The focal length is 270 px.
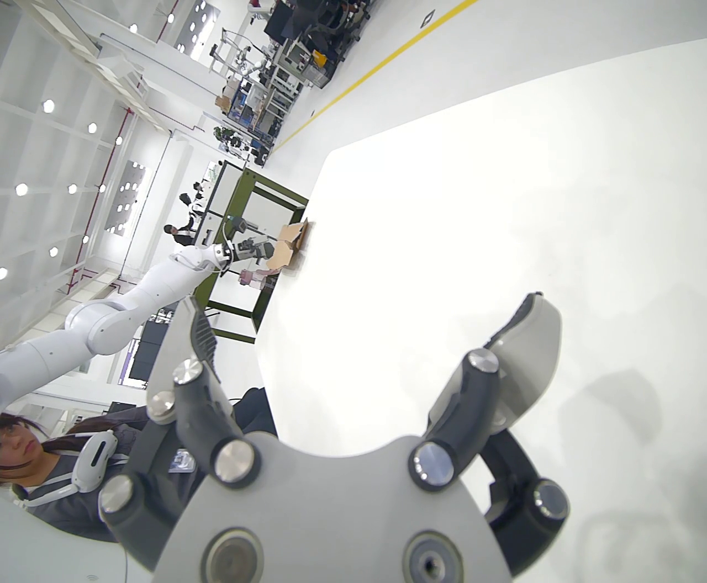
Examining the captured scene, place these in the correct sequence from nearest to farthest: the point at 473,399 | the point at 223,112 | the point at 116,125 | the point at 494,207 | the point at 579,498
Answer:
the point at 473,399
the point at 579,498
the point at 494,207
the point at 223,112
the point at 116,125

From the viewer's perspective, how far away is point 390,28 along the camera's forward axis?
249.2 centimetres

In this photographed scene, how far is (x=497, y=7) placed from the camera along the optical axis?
1295 mm

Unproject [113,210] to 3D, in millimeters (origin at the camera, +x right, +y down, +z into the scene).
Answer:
(-5075, -1564, 5467)

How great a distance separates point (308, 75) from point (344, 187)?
412.5 cm

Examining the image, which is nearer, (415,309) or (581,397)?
(581,397)

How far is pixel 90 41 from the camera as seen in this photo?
352.2cm

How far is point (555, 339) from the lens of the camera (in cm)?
7.6

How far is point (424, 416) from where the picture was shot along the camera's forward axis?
0.811 feet

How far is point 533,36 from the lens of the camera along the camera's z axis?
3.388ft

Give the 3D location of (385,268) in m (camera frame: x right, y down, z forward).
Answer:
(0.055, -0.018, 0.368)

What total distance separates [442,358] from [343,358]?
0.176 m

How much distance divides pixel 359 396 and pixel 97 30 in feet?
21.370

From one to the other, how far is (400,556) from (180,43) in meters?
7.879

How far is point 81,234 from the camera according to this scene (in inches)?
209.48

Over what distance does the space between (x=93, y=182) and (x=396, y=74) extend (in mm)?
6711

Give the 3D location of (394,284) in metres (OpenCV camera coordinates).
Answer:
(0.063, 0.004, 0.342)

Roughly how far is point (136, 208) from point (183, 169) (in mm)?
1391

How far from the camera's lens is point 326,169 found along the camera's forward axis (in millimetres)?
735

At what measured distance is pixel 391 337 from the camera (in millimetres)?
317

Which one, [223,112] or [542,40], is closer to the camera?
[542,40]

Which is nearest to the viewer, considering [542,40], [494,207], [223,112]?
[494,207]
